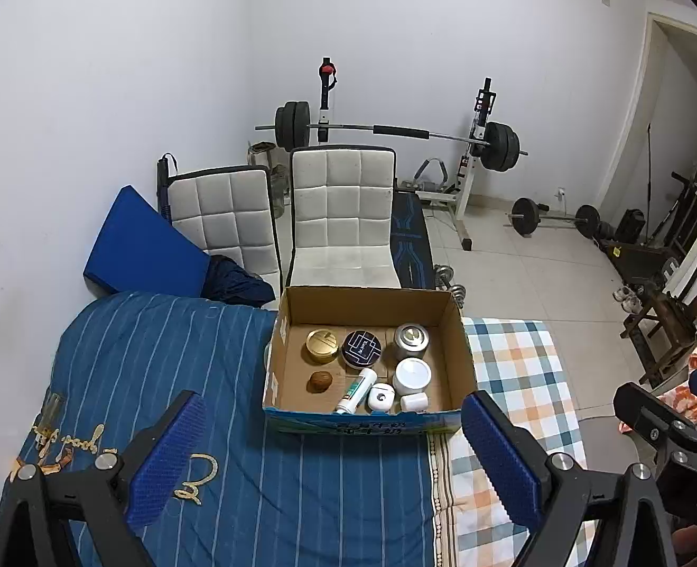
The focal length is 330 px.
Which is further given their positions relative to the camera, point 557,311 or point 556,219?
point 556,219

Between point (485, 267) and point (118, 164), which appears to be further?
point (485, 267)

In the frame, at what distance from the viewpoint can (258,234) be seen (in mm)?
1067

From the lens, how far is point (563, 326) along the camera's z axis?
1619mm

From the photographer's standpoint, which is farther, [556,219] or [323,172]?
[556,219]

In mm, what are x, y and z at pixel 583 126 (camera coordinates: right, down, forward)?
(1750, -1170, 1758)

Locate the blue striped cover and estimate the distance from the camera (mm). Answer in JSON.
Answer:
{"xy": [203, 363], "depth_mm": 557}

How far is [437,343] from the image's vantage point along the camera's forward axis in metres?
0.62

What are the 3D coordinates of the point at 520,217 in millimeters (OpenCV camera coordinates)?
(1242, -480, 2110)

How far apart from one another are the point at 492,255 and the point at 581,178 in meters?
1.17

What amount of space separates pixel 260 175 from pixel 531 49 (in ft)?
6.33

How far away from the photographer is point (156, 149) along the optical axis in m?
0.85

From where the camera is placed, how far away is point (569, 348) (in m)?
1.51

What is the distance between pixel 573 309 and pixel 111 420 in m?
2.25

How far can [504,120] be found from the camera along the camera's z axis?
184.1 centimetres

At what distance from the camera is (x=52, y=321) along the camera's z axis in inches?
18.71

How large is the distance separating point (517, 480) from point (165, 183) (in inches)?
43.67

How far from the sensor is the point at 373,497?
420 mm
